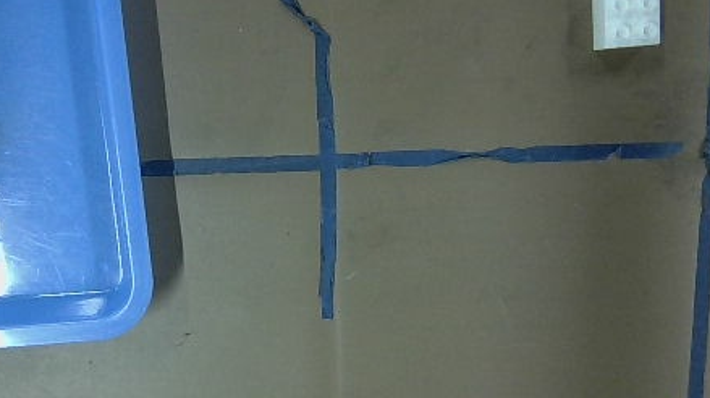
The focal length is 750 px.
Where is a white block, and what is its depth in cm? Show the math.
Location: (626, 15)
Opposite edges: (594, 20), (659, 17)
Span in the image = √((659 − 594)² + (20 − 17)²) = 65 px
True span ≈ 3.5 cm
Depth = focal length × true span / span in the image = 750 × 3.5 / 65 = 40.4 cm
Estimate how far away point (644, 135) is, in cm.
46.3
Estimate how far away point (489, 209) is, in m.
0.472
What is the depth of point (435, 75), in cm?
45.9
